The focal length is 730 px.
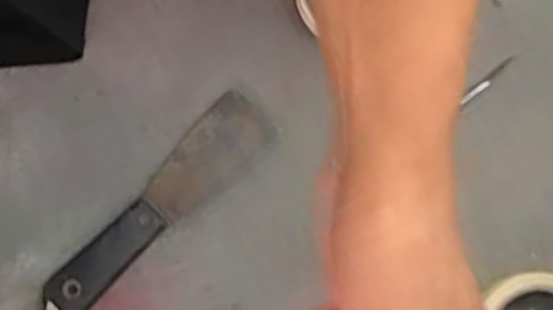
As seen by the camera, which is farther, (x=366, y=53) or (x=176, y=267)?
(x=176, y=267)

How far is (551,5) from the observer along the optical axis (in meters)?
0.553

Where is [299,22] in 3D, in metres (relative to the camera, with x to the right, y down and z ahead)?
(0.017, -0.098, 0.538)

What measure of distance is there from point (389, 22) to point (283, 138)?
0.836 feet

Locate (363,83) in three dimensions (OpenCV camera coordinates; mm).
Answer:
(34, -28, 283)

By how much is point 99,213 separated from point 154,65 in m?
0.115

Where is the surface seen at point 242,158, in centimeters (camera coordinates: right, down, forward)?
(-2.5, 0.2, 51.6)

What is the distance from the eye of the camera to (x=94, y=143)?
51.8 cm

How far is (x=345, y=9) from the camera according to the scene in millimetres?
284

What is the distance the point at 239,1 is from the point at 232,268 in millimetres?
196

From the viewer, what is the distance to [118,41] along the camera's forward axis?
531 millimetres

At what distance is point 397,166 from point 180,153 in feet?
0.865

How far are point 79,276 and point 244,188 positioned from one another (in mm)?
128

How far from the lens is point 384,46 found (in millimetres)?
274

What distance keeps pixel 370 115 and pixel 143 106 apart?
0.908 feet

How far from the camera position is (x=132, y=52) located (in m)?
0.530

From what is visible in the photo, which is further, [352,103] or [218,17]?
[218,17]

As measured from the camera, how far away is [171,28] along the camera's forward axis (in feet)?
1.752

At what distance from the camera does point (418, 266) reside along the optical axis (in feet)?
0.880

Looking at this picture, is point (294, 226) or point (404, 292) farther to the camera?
point (294, 226)

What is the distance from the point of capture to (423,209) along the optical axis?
0.273 m
